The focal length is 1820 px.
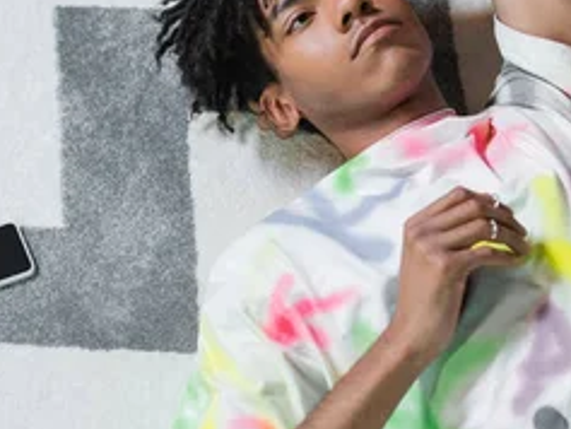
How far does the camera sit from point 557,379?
1.64 meters

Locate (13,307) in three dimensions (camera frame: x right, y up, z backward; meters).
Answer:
(-0.29, -0.10, -1.96)

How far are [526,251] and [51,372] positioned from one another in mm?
542

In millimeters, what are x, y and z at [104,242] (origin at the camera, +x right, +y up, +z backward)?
(-198, -30, -2009)

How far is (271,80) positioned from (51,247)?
0.31 m

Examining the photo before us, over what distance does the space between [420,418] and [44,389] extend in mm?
440

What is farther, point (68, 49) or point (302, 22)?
point (68, 49)

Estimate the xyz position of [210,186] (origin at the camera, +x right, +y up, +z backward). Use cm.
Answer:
(-8, 3, -205)

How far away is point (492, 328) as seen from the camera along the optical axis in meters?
1.67

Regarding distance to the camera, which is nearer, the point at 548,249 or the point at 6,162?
the point at 548,249

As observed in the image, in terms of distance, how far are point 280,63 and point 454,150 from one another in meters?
0.21

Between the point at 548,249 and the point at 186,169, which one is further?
the point at 186,169

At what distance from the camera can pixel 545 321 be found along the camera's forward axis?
65.6 inches

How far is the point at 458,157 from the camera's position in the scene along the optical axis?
177 centimetres

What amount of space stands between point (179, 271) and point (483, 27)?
1.62ft

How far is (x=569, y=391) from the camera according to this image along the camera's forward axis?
1.63m

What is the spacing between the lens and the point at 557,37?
1.88m

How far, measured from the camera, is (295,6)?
183 centimetres

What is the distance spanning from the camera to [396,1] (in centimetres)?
183

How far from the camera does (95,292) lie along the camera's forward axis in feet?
6.48

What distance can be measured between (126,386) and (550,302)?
49 cm
